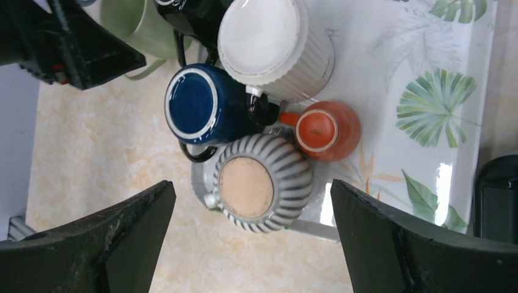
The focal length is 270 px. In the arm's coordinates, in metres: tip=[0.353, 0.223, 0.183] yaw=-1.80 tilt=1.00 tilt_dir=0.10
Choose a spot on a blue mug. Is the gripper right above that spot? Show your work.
Blue mug: pixel (209, 121)
Spot straight below the gripper: (307, 176)
Error right in the image ≈ -0.084 m
Error up in the image ≈ 0.051 m
Image right, in the arm's axes = (cos(yaw), sin(yaw)) = (cos(-1.80), sin(-1.80)) = (-0.227, -0.974)
Image up, in the arm's axes = (-sin(yaw), cos(yaw)) = (0.974, -0.227)
Move = error right · image right + error up · image up = -0.084 · (-0.227, -0.974) + 0.051 · (0.974, -0.227) = (0.069, 0.070) m
New position = tip + move = (0.353, 0.223) + (0.069, 0.070) = (0.422, 0.293) m
Length of the move = √(0.069² + 0.070²) = 0.098 m
Lined up (within 0.02 m)? 0.098 ≥ 0.02, so no
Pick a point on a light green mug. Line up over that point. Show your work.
Light green mug: pixel (132, 19)
Spot straight below the gripper: (307, 176)
Error right in the image ≈ -0.243 m
Error up in the image ≈ 0.207 m
Image right, in the arm's axes = (cos(yaw), sin(yaw)) = (cos(-1.80), sin(-1.80)) = (-0.227, -0.974)
Image up, in the arm's axes = (-sin(yaw), cos(yaw)) = (0.974, -0.227)
Move = error right · image right + error up · image up = -0.243 · (-0.227, -0.974) + 0.207 · (0.974, -0.227) = (0.257, 0.190) m
New position = tip + move = (0.353, 0.223) + (0.257, 0.190) = (0.610, 0.413) m
Length of the move = √(0.257² + 0.190²) = 0.320 m
Lined up to begin with (within 0.02 m)? 0.320 ≥ 0.02, so no
